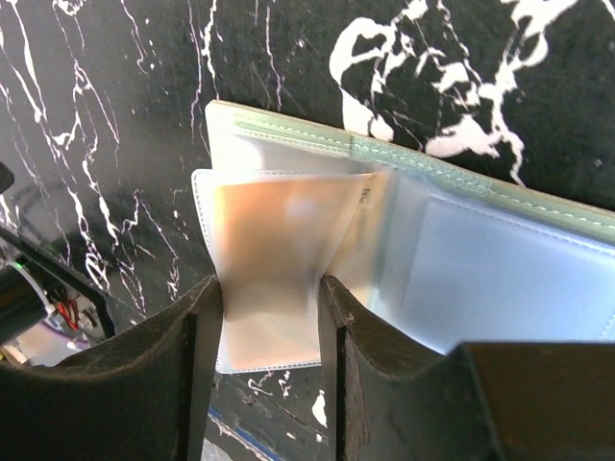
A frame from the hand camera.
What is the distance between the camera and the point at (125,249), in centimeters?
26 cm
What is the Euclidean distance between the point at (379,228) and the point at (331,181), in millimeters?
24 mm
